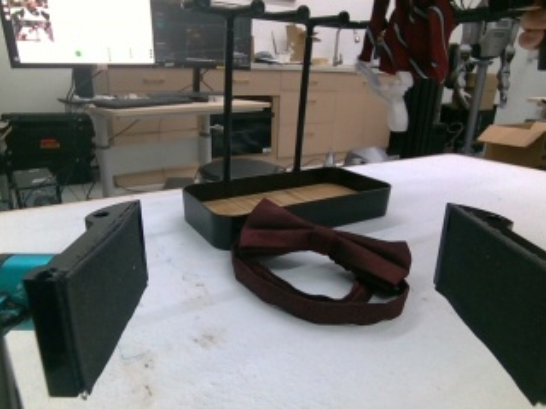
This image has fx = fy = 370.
Seen from the camera, of the point at (144, 368) and the point at (328, 210) the further one is the point at (328, 210).
Seen from the camera, of the point at (38, 43) and the point at (94, 121) the further one is the point at (94, 121).
In camera coordinates, the point at (70, 58) has a depth of 1.44 m.
The vector from the point at (70, 58) to the point at (84, 106) has a length of 0.19 m.
The depth of the point at (84, 106) is 1.47 m.
Measured from the camera, the point at (113, 28) is 1.52 m away.
As the crow flies, the point at (113, 28) to the point at (144, 368) is 1.69 m.
